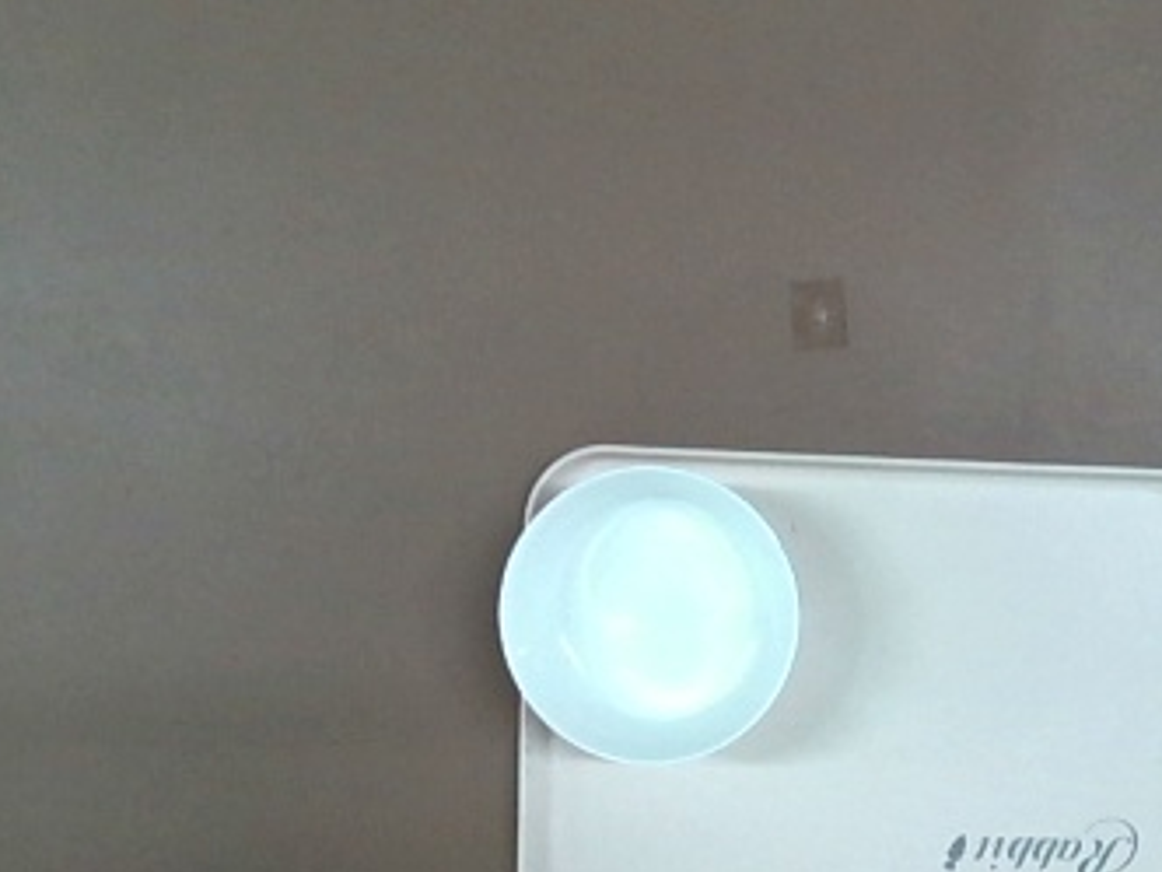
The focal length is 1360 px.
The horizontal direction the wider white cup at x=649, y=604 must move in the image to reach the tray at x=974, y=779 is right.
Sliding the wider white cup at x=649, y=604 over to the tray at x=974, y=779 would move it in the image in this vertical direction: down.
